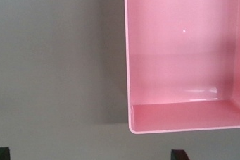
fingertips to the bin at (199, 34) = 433 mm
